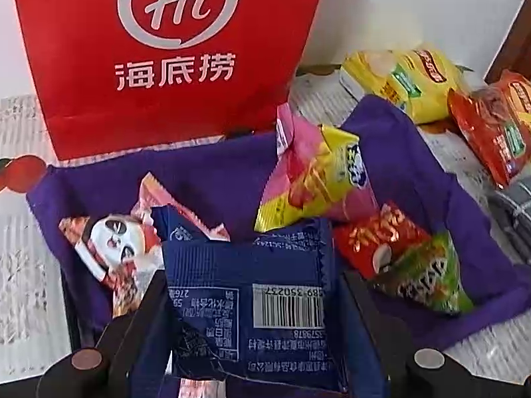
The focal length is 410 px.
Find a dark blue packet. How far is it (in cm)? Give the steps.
Location: (257, 314)
Edges: (169, 294), (332, 305)
Size in the image = √((332 − 169)² + (305 − 294)²) = 163 px
Actual size ≈ 4.4 cm
Depth = focal length × actual size ÷ size in the image = 410 × 4.4 ÷ 163 = 11.1 cm
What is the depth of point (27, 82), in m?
0.386
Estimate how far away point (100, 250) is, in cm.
23.9
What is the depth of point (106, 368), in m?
0.071
